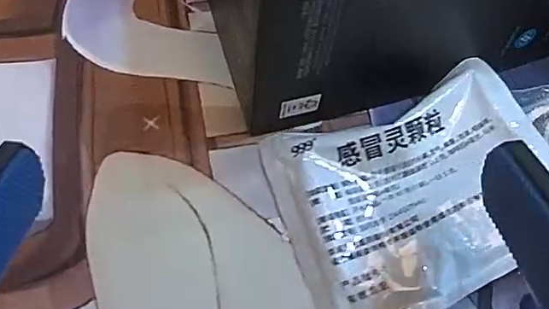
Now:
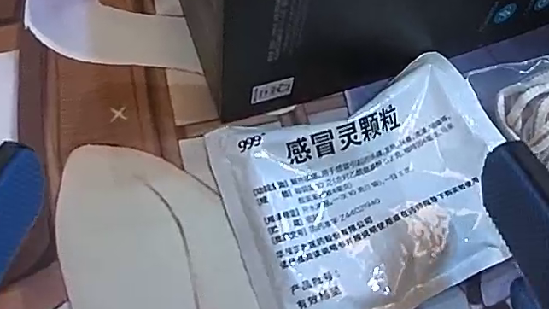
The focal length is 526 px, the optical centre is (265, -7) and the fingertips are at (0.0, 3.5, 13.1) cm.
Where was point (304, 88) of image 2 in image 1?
[330, 105]
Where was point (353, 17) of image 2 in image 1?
[380, 38]
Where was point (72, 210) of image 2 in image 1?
[103, 213]
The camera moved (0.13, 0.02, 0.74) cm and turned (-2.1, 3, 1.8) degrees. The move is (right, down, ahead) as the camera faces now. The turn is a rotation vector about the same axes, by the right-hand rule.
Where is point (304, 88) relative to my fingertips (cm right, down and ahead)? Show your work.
Match in image 1: (330, 105)
Lens distortion: small
Corrected for the turn = (330, 105) rotated by (2.1, -3, -1.8) degrees = (305, 83)
Parallax in y = 83 - 88 = -5 px, too small to triangulate
Depth by eye ≈ 15.5 cm
Right of the camera = (x - centre x) * depth / focal length = (304 - 265) * 15.5 / 526 = 1.1 cm
Down from the camera = (y - centre y) * depth / focal length = (88 - (-7)) * 15.5 / 526 = 2.8 cm
Offset = (right, down, depth) - fingertips = (1.1, 2.8, 15.5) - (0.0, 3.5, 13.1) = (1.1, -0.7, 2.4) cm
If I closed now, would that point be between the fingertips? no
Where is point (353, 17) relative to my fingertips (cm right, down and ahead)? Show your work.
Match in image 1: (380, 38)
Lens distortion: small
Corrected for the turn = (380, 38) rotated by (2.1, -3, -1.8) degrees = (352, 15)
Parallax in y = 15 - 17 = -2 px, too small to triangulate
Depth by eye ≈ 13.8 cm
Right of the camera = (x - centre x) * depth / focal length = (353 - 265) * 13.8 / 526 = 2.3 cm
Down from the camera = (y - centre y) * depth / focal length = (17 - (-7)) * 13.8 / 526 = 0.6 cm
Offset = (right, down, depth) - fingertips = (2.3, 0.6, 13.8) - (0.0, 3.5, 13.1) = (2.3, -2.9, 0.7) cm
If I closed now, would that point be between the fingertips? no
